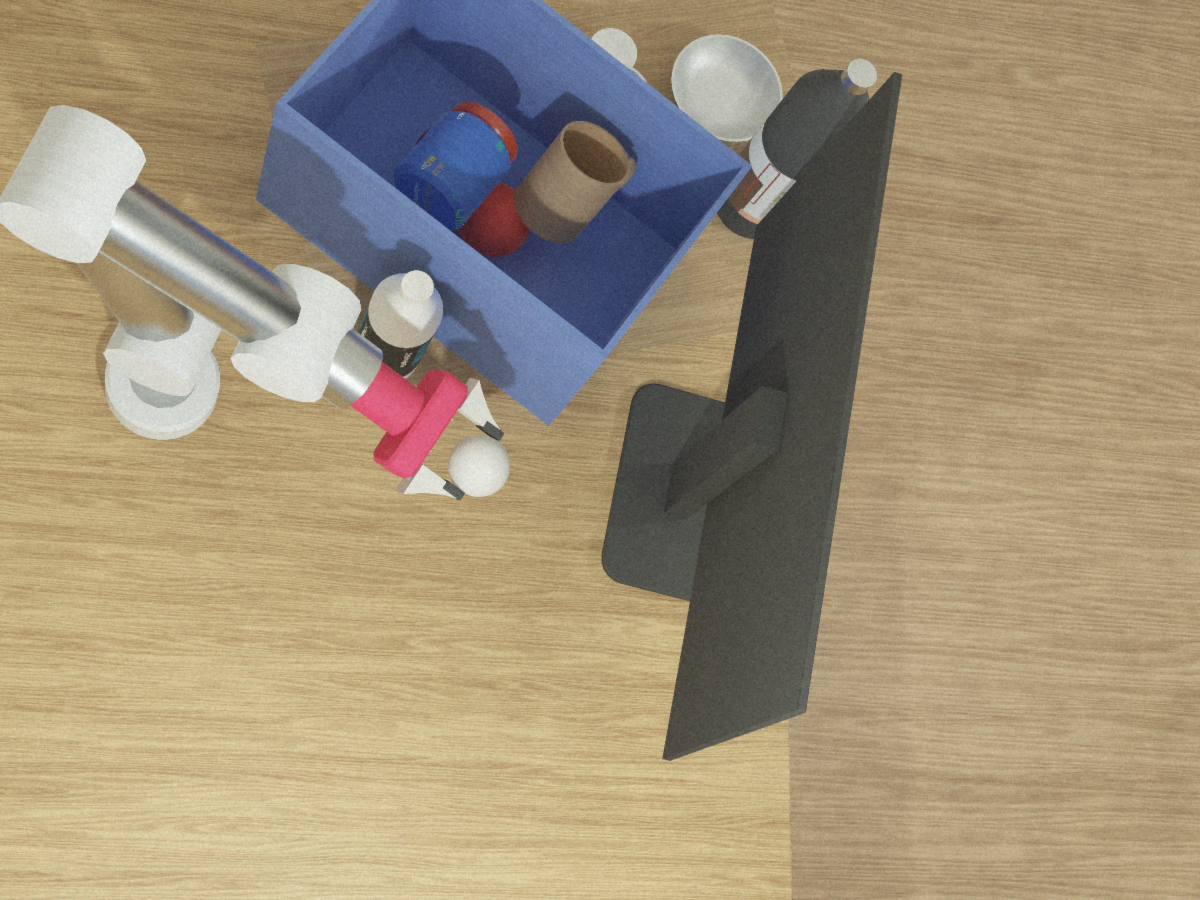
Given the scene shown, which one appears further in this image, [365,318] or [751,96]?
[751,96]

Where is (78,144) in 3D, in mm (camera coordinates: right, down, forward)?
(-392, -230, 1347)

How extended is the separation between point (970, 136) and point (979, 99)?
71mm

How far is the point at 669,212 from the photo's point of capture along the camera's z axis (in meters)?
1.90

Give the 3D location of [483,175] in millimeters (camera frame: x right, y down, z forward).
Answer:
(-114, -269, 1758)

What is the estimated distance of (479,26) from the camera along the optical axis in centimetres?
182.6

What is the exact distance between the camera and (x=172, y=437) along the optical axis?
174.2 cm

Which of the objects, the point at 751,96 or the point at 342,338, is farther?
the point at 751,96

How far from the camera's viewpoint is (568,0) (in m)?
2.76

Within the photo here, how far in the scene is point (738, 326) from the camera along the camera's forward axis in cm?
186.3

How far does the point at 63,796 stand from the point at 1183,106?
2212 mm

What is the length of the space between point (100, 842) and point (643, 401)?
0.69 m

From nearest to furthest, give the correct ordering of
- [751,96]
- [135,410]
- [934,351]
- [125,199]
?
[125,199] → [135,410] → [751,96] → [934,351]

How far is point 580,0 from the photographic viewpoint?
2.77m

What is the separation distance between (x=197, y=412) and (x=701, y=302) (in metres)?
0.56

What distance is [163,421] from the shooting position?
5.633ft

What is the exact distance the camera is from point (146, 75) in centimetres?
184.4
